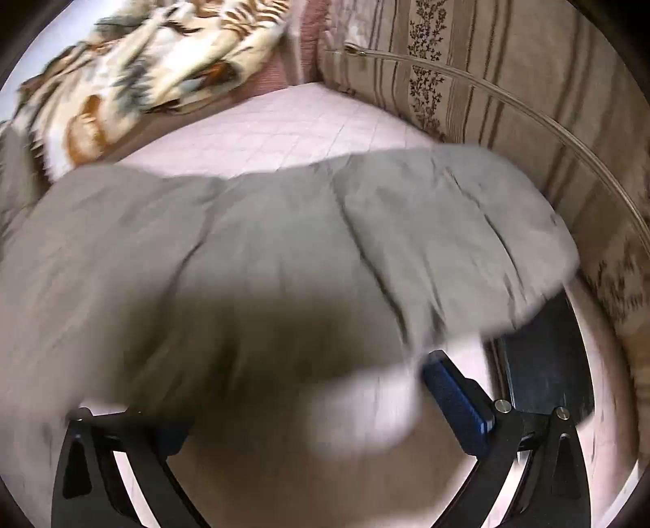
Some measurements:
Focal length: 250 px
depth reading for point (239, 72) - 16.5 cm.
